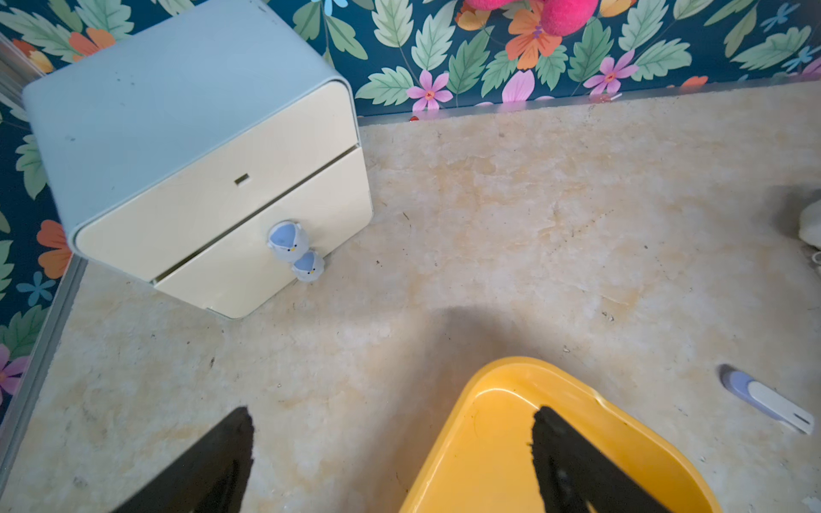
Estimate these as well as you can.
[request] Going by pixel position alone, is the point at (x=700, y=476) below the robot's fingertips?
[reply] yes
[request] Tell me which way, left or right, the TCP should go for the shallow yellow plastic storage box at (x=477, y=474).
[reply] right
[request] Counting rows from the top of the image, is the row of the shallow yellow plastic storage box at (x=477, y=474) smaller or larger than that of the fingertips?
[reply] larger
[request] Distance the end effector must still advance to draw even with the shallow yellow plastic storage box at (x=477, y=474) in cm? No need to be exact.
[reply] 7 centimetres
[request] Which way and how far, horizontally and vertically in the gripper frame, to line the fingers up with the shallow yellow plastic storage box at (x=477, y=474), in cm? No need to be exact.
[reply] right 6 centimetres, down 16 centimetres
